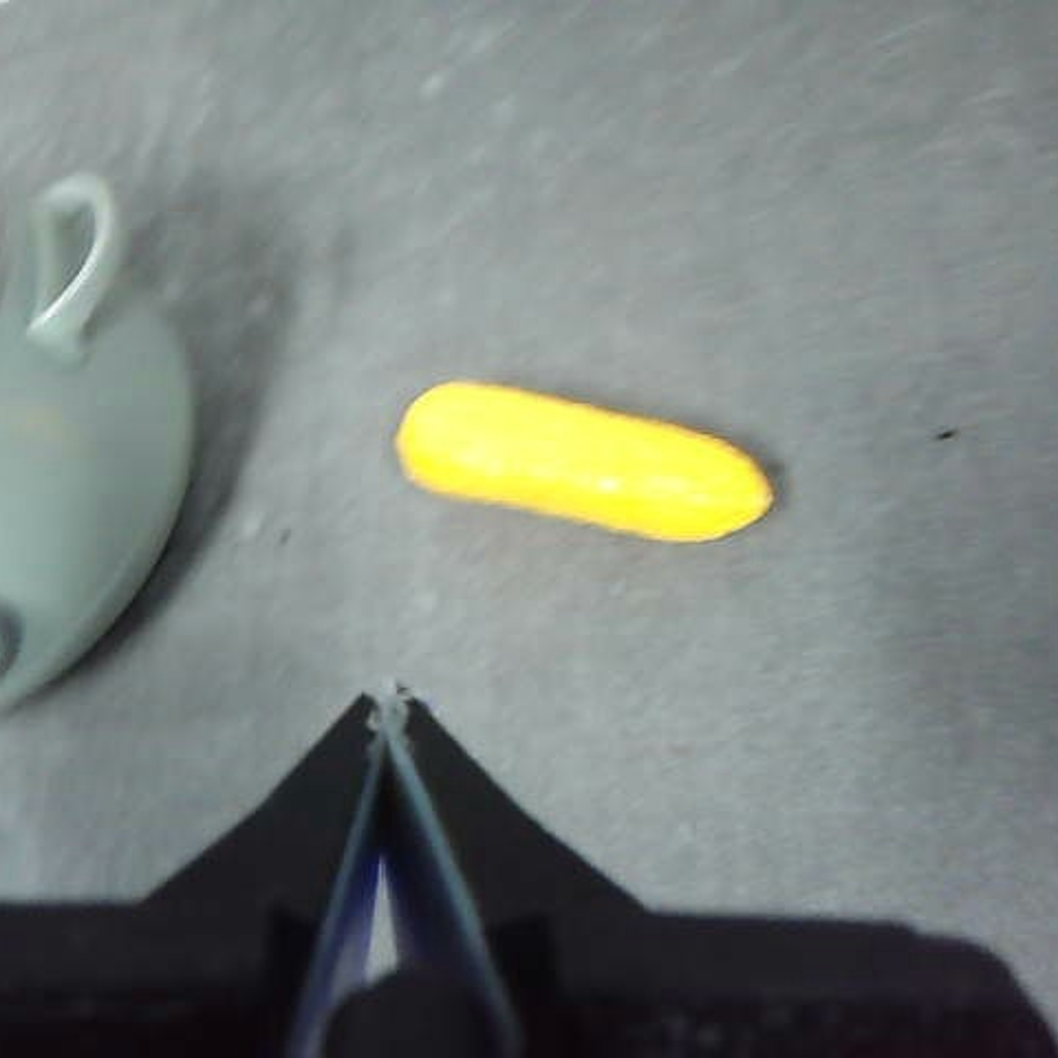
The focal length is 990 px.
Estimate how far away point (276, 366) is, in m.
0.465
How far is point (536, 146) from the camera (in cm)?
45.4
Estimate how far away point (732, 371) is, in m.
0.365
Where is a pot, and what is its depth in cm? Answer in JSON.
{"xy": [25, 530], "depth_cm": 36.3}
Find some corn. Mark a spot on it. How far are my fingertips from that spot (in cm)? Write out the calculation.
Where the fingertips would meet: pixel (395, 717), depth ≈ 13.4 cm
Corn: pixel (583, 463), depth ≈ 33.7 cm
Forward = object depth − fingertip depth = 33.7 − 13.4 = 20.3 cm
Right of the fingertips ≈ 6.3 cm
Down from the fingertips ≈ -4.7 cm
Total distance = √(forward² + right² + down²) = √(20.3² + 6.3² + (-4.7)²) = 21.8 cm
